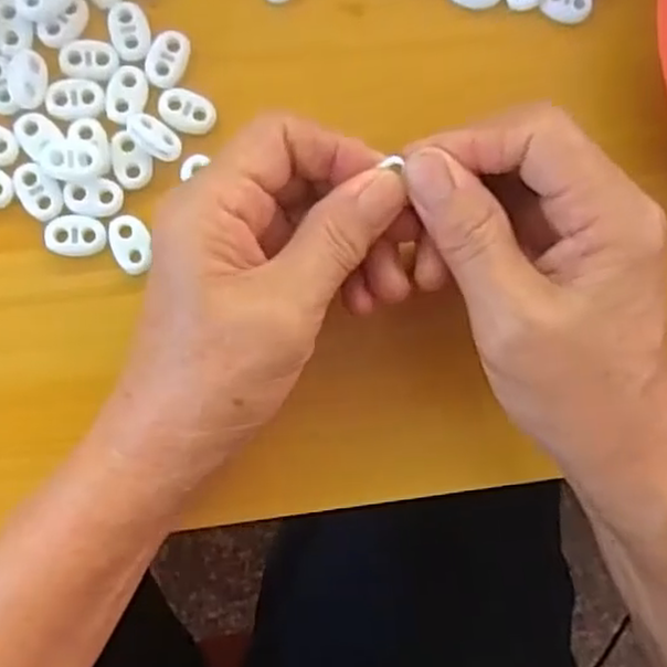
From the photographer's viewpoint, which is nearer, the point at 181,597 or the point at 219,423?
the point at 219,423

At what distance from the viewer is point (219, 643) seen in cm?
49.4

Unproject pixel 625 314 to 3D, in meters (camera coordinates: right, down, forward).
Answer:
(0.086, -0.006, 0.238)

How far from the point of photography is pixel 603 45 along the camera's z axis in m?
0.335

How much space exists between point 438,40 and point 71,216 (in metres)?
0.165

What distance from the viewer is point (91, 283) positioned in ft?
0.946

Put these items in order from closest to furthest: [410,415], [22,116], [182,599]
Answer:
[22,116], [410,415], [182,599]

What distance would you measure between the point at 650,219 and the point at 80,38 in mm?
214

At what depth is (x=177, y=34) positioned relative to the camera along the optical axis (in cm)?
29.6

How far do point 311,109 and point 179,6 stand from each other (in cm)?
6.5

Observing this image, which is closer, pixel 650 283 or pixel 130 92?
pixel 650 283

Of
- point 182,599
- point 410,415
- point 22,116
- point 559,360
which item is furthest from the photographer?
point 182,599

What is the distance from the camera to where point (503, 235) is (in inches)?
9.73

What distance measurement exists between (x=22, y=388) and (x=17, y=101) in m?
0.108

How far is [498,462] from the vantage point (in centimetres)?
31.0

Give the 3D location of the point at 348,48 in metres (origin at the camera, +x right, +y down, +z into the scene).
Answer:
(0.006, -0.116, 0.315)

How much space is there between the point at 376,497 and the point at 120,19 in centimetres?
21.2

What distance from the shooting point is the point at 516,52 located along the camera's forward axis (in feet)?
1.076

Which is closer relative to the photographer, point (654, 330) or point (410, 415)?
point (654, 330)

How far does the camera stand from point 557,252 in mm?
246

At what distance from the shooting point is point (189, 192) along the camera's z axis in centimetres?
23.9

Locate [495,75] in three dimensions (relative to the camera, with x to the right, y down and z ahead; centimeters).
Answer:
(6.7, -10.7, 32.8)

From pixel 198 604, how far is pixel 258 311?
66.0 cm
